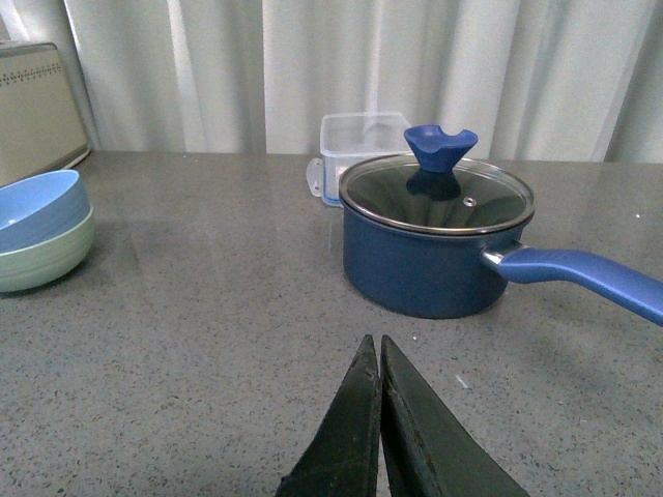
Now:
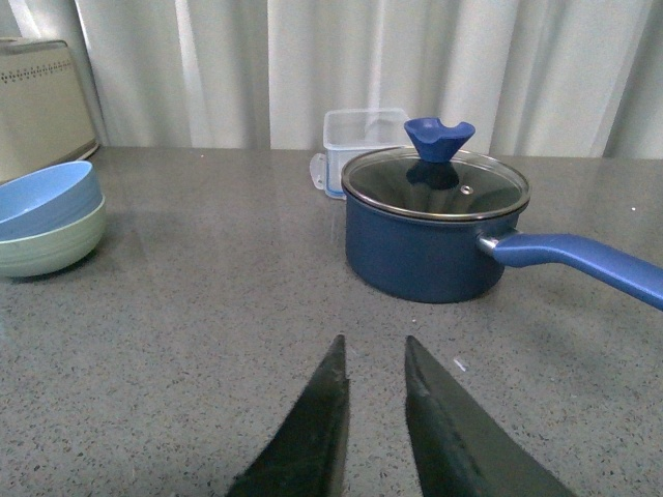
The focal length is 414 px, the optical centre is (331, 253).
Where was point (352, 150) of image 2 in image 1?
[350, 157]
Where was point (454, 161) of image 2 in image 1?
[455, 168]
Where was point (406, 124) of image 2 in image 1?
[406, 132]
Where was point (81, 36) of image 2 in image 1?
[71, 38]
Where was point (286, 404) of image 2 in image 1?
[281, 431]
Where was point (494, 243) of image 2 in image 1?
[499, 259]
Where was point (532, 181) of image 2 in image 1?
[535, 188]
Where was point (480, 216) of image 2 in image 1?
[483, 230]
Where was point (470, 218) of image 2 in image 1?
[474, 233]
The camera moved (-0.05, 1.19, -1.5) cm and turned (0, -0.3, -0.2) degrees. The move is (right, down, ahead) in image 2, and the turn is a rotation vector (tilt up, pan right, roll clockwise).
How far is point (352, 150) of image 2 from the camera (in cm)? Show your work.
Same point in image 1: (350, 157)
Lens distortion: small
Corrected for the turn = (350, 157) rotated by (0, 0.3, 0.2) degrees = (353, 157)
Parallax in y = 157 − 150 = 7 px, too small to triangulate
Depth ≈ 51.7 cm
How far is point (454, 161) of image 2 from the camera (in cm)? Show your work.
Same point in image 1: (455, 168)
Lens distortion: small
Corrected for the turn = (455, 168) rotated by (0, 0.3, 0.2) degrees = (458, 168)
Parallax in y = 168 − 161 = 7 px, too small to triangulate
Depth ≈ 40.5 cm
